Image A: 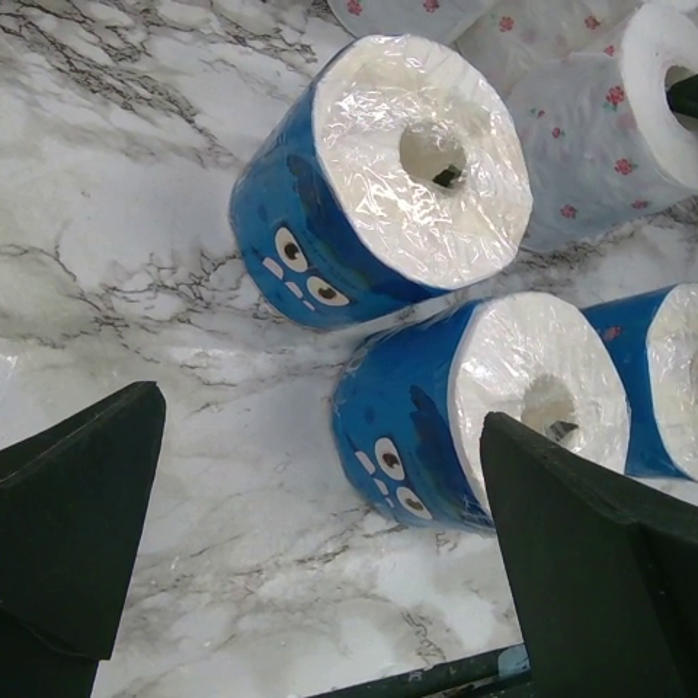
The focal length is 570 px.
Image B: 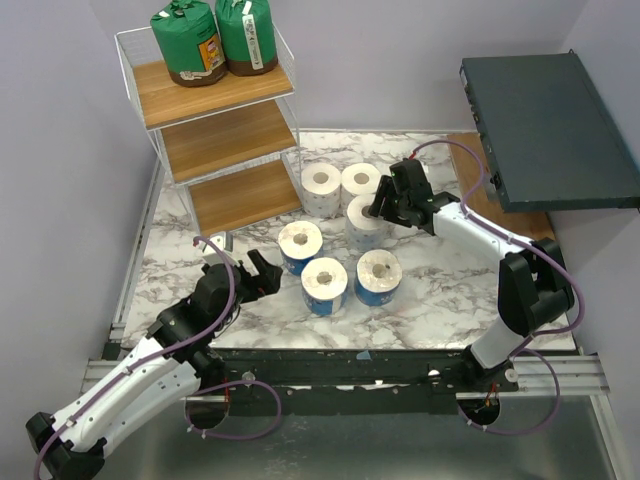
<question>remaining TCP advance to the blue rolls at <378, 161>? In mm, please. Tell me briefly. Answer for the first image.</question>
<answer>About 116 millimeters, forward only.</answer>
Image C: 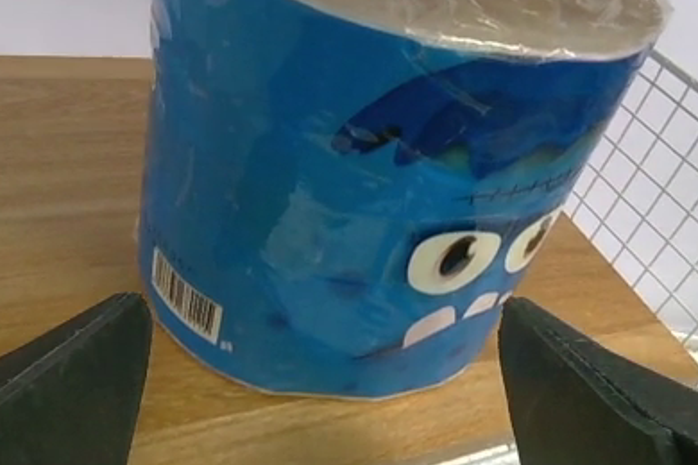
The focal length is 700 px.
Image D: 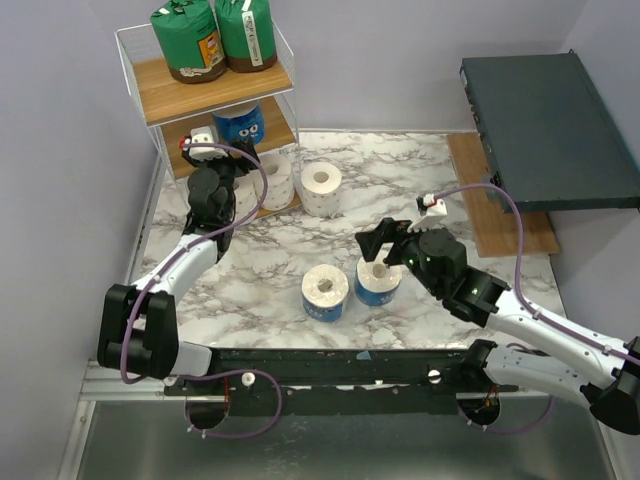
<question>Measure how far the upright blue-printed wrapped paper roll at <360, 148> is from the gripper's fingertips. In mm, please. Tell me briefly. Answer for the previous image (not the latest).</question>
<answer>My estimate: 42 millimeters.</answer>
